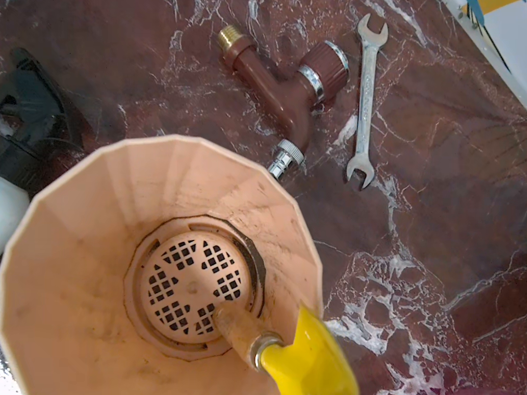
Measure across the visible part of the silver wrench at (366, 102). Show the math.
True size: about 12.3 cm
Opposite edges: (361, 172), (372, 31)
Size in the image = sqrt((372 - 361)^2 + (172 - 31)^2) = 141 px
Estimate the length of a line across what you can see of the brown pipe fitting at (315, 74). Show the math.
True size: about 7.4 cm
Opposite edges: (259, 99), (347, 61)
Size in the image = sqrt((347 - 259)^2 + (99 - 61)^2) = 96 px
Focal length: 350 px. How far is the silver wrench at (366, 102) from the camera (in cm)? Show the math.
Distance from the camera = focal length * true size / size in the image = 350 * 12.3 / 141 = 30.5 cm
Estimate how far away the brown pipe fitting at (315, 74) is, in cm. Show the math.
Distance from the camera = focal length * true size / size in the image = 350 * 7.4 / 96 = 27.0 cm
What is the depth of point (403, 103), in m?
0.327
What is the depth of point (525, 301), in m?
0.341
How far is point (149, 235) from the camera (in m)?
0.266
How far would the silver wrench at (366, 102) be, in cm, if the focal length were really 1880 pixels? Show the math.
Distance from the camera = focal length * true size / size in the image = 1880 * 12.3 / 141 = 164.0 cm
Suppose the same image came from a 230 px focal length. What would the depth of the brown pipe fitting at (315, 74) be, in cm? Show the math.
Distance from the camera = focal length * true size / size in the image = 230 * 7.4 / 96 = 17.7 cm
